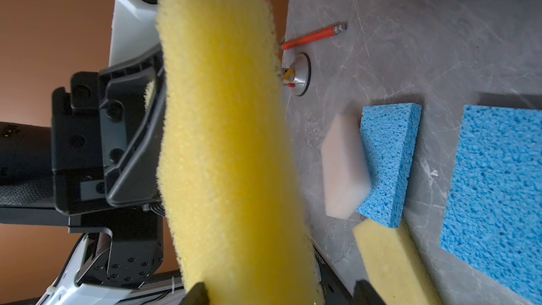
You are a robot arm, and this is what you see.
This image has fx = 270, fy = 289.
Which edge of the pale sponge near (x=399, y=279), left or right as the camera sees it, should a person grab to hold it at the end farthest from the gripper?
right
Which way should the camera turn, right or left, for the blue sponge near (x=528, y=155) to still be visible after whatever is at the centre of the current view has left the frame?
right
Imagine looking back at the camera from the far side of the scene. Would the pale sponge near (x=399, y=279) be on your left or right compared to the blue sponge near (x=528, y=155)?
right
